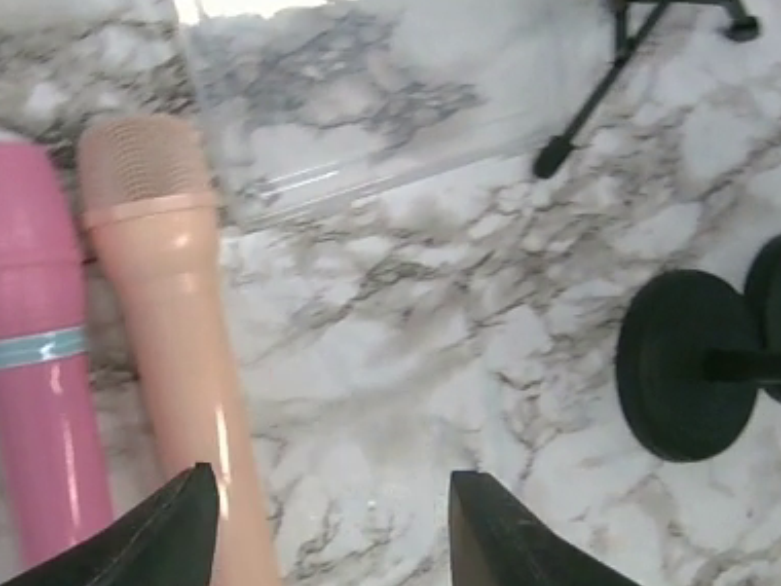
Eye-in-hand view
Input: When listing objects in order starting from the image's right edge, does the pink microphone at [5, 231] come before or after the gripper?
[a] before
[b] after
Output: b
Input: With pixel x growing to the right, is the pink microphone's x-coordinate smaller or larger than the gripper's in the camera image?
[a] smaller
[b] larger
Output: a
